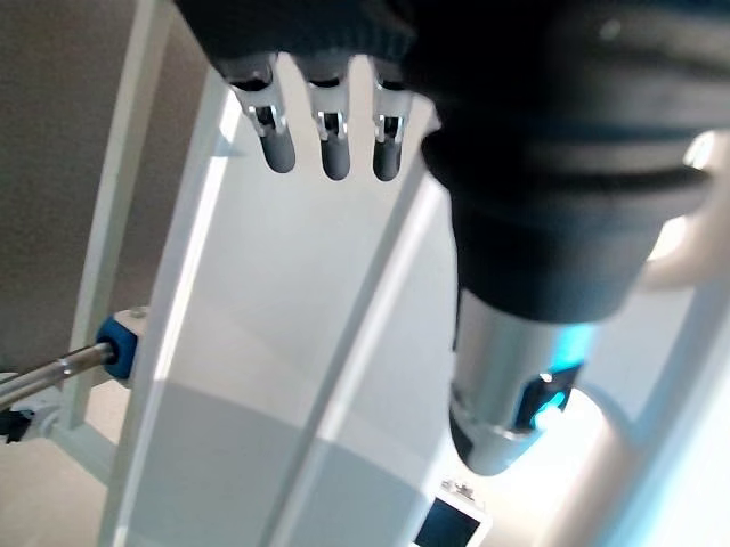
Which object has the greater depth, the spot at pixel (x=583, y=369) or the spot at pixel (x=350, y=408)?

spot at pixel (x=350, y=408)

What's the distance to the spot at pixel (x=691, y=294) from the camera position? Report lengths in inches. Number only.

5.7

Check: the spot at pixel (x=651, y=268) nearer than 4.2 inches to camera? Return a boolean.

false

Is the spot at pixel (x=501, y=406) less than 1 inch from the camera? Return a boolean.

false

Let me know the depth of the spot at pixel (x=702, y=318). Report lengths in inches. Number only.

5.5

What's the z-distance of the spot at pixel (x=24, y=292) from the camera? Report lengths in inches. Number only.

19.9

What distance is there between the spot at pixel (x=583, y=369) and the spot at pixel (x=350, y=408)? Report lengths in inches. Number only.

4.4

